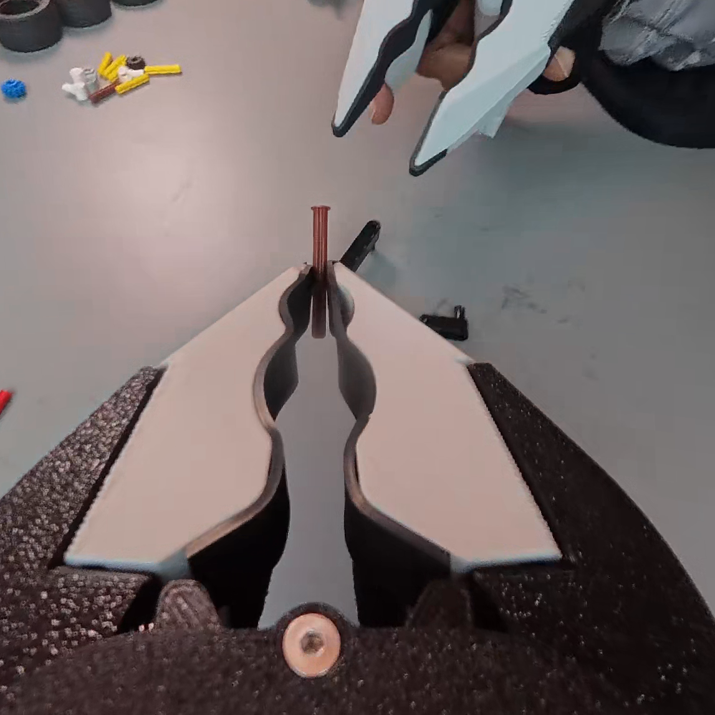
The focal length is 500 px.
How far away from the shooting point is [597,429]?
0.22 metres

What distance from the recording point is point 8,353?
0.21 meters

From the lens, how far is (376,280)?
0.812ft

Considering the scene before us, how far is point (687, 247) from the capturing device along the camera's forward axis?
27.5 centimetres

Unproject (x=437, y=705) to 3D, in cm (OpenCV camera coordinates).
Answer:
(0.7, 3.3, 5.1)

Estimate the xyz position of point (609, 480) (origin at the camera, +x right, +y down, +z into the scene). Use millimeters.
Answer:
(37, 18, 78)

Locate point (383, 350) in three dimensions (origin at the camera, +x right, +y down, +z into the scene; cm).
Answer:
(0.5, -0.2, 10.2)

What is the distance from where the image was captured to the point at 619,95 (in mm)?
319

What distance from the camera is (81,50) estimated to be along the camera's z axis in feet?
1.07

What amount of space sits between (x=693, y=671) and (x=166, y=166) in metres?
0.30

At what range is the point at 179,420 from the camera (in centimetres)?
8.4

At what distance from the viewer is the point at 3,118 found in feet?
0.94

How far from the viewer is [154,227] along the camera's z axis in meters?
0.25
